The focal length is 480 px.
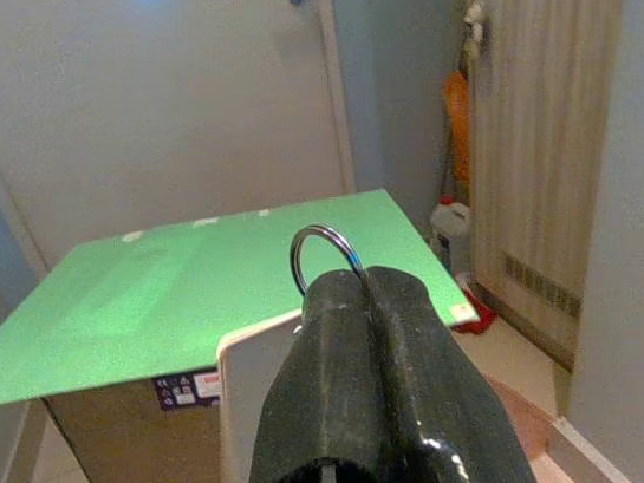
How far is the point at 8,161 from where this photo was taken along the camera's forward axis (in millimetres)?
1162

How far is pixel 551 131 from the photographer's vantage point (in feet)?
3.080

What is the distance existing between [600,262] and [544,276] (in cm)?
35.0

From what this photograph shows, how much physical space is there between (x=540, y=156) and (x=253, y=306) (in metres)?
0.699

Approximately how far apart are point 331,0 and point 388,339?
1324mm

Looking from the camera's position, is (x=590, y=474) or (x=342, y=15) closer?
(x=590, y=474)

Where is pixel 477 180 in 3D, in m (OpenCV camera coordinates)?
(0.388, -0.152, 1.205)

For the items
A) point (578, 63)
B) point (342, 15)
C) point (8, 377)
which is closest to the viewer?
point (8, 377)

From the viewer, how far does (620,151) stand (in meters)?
0.655

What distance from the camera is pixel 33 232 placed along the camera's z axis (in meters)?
1.234

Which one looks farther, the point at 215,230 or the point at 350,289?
the point at 215,230

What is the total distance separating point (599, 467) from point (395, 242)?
55.9cm

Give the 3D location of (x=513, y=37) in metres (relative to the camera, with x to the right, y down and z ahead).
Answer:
(0.382, -0.407, 0.966)

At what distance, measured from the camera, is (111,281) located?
739mm

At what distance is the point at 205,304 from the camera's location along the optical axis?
2.087 feet

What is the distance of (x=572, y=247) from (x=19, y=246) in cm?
130.8

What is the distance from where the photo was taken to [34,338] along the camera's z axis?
2.036 ft

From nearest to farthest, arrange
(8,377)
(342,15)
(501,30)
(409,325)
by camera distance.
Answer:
(409,325) → (8,377) → (501,30) → (342,15)

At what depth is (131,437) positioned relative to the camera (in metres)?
0.646

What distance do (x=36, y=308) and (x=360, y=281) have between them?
0.737m

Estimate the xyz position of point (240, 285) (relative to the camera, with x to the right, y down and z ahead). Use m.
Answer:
(-0.113, 0.061, 0.671)

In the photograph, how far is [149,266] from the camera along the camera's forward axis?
0.770m

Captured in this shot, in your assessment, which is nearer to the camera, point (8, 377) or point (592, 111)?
point (8, 377)
